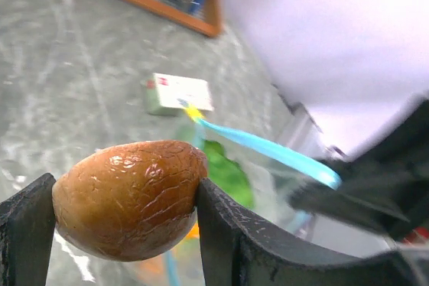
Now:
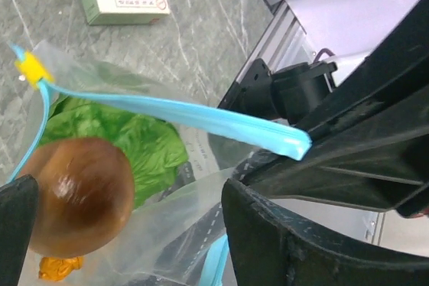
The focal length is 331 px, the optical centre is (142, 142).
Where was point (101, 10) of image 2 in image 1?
[162, 104]
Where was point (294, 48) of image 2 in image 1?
[310, 142]
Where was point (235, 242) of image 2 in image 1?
on the gripper
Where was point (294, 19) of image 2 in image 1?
[309, 120]
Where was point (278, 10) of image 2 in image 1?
[296, 111]
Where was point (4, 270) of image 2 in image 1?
on the gripper
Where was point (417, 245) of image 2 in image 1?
out of view
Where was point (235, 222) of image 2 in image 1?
on the gripper
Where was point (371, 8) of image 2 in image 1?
[376, 117]
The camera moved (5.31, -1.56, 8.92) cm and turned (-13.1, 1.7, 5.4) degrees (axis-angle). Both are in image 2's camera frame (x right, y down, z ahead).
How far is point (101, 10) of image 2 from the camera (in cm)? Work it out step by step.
In image 1: (162, 104)
Lens distortion: small
With the camera's turn undone = (162, 104) rotated by (13.1, -1.7, -5.4) degrees = (145, 23)
Parallax in x = 145 - 101 = 44 px
Pixels from centre = 145 - 142 = 3 px
Depth = (focal length · move right - pixels from centre · move ahead) / parallax = (331 · 5.31 - 3 · 8.92) / 44 = (1757.61 - 26.76) / 44 = 1730.85 / 44 = 39.3 cm
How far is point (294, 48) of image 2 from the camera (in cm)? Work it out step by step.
In image 1: (310, 142)
Lens distortion: small
With the camera's turn undone = (310, 142) rotated by (13.1, -1.7, -5.4) degrees = (299, 50)
Parallax in x = 299 - 294 = 5 px, too small to triangulate
Depth ≈ 67.7 cm
